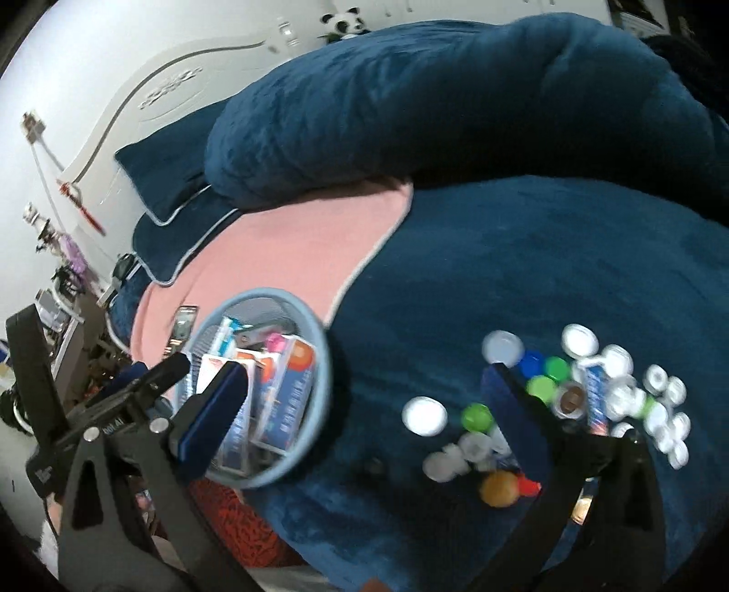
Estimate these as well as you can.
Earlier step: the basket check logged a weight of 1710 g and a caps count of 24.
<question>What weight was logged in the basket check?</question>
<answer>1710 g</answer>
<question>How far away does the spot at pixel (168, 256) sit from the point where this was shot? Report lengths in cm. Number only.</question>
<answer>58.2</answer>
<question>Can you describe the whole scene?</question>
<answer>The photo shows a bed with dark blue bedding, a pink cloth and a white headboard. A round basket holding small boxes sits on the left, and many bottle caps in different colours are scattered on the right. Dark gripper parts reach in from the bottom of the view.</answer>
<question>In this picture, how far from the camera is the spot at pixel (390, 443)? Report lengths in cm. Number only.</question>
<answer>24.4</answer>
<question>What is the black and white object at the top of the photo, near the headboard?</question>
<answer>It looks like a panda toy.</answer>
<question>The blue blanket at (523, 254) — depth? Report lengths in cm. Number only.</question>
<answer>31.1</answer>
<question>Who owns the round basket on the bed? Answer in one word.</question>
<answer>Unknown</answer>
<question>Estimate the distance from the camera to the spot at pixel (538, 223). Report lengths in cm. Number only.</question>
<answer>32.9</answer>
